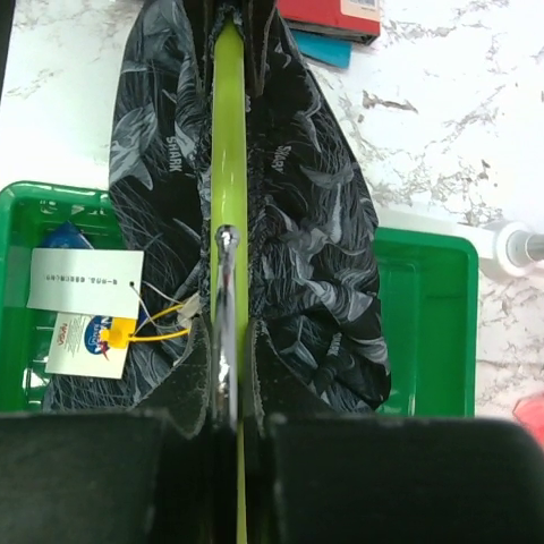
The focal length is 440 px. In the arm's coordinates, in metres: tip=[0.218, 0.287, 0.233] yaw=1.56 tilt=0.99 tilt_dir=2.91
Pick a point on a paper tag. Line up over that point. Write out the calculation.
Paper tag: pixel (86, 282)
Going straight down, the gripper lands at: (165, 323)
Gap right in the picture ≈ -0.052 m
Gap up in the picture ≈ 0.028 m
Picture right, in the arm's axes = (cos(yaw), sin(yaw)) = (cos(1.56), sin(1.56)) = (0.011, 1.000)
Picture up, in the arm's axes = (-sin(yaw), cos(yaw)) = (-1.000, 0.011)
Move = gap right × picture right + gap up × picture up = -0.052 × (0.011, 1.000) + 0.028 × (-1.000, 0.011) = (-0.029, -0.052) m
Target = tip + move = (0.218, 0.287) + (-0.029, -0.052) = (0.189, 0.235) m
Distance to move = √((-0.029)² + (-0.052)²) = 0.060 m
Lined up before the move (within 0.02 m)? 0.060 ≥ 0.02, so no
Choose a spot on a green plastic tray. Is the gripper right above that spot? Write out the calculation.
Green plastic tray: pixel (428, 271)
Going straight down, the gripper lands at: (165, 323)
Gap right in the picture ≈ 0.249 m
Gap up in the picture ≈ 0.044 m
Picture right, in the arm's axes = (cos(yaw), sin(yaw)) = (cos(1.56), sin(1.56)) = (0.011, 1.000)
Picture up, in the arm's axes = (-sin(yaw), cos(yaw)) = (-1.000, 0.011)
Move = gap right × picture right + gap up × picture up = 0.249 × (0.011, 1.000) + 0.044 × (-1.000, 0.011) = (-0.041, 0.249) m
Target = tip + move = (0.218, 0.287) + (-0.041, 0.249) = (0.177, 0.536) m
Distance to move = √((-0.041)² + 0.249²) = 0.252 m
Lined up (within 0.02 m)? 0.252 ≥ 0.02, so no
